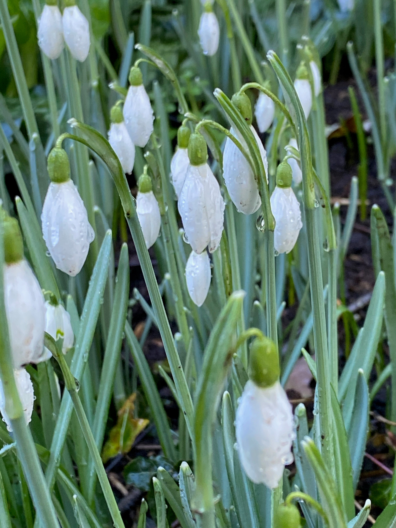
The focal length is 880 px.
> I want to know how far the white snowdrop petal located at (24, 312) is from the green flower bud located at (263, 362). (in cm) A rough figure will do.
I get 5cm.
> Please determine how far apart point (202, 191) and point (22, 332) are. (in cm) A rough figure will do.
About 7cm.
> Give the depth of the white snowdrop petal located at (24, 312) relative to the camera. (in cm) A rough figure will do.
Estimated at 19cm.
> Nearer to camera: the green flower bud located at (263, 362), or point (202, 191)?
The green flower bud located at (263, 362), I think.
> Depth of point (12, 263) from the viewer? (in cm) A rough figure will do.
It's 19cm away.
